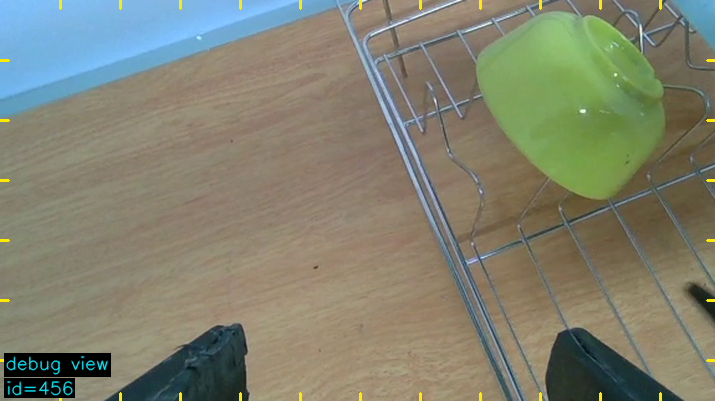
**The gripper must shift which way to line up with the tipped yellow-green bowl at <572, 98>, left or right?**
right

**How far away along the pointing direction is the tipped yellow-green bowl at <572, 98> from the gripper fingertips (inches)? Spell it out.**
six inches

